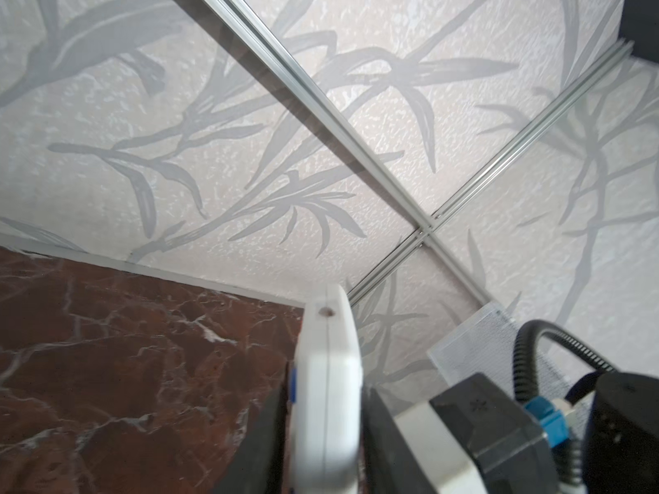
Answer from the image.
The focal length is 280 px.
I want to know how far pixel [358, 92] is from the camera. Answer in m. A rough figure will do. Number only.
0.47

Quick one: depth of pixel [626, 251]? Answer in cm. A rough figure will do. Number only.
57

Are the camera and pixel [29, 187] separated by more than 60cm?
no

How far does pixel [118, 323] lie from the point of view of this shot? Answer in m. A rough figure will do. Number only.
0.38

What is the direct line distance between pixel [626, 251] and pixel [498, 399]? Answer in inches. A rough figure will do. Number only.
28

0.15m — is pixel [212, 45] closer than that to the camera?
no

